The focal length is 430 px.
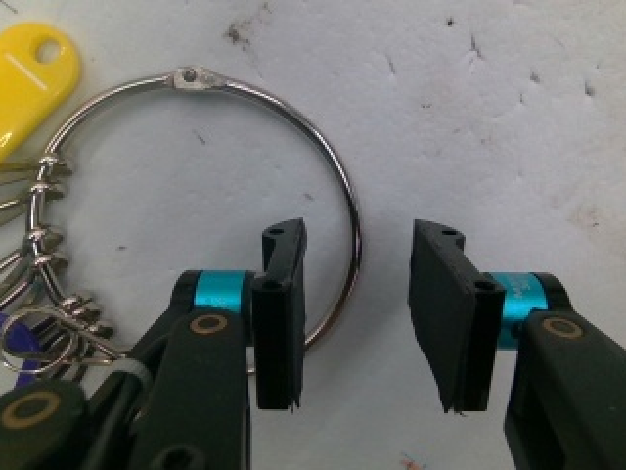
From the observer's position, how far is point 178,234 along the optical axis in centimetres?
11.8

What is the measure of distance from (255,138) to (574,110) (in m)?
0.081

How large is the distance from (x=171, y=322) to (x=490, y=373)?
55mm

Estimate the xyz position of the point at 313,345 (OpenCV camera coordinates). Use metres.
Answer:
(0.000, 0.032, 0.125)

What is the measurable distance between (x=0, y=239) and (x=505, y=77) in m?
0.144

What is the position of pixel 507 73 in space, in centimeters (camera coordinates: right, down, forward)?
(4.8, -4.0, 10.4)

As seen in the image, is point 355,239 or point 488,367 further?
point 355,239

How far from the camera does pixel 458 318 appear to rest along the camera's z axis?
72 mm

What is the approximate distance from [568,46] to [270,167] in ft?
0.260

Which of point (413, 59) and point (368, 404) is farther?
point (368, 404)

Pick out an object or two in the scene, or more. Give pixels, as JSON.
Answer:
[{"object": "metal key ring", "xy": [333, 185]}]

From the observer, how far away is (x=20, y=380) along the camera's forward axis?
0.112m

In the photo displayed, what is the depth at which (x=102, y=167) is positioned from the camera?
4.50 inches

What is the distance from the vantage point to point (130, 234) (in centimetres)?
11.9

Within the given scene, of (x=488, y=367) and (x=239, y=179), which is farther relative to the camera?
(x=239, y=179)

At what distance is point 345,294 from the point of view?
119 millimetres

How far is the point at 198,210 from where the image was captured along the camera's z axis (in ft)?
0.381

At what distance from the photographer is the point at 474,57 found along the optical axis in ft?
0.340
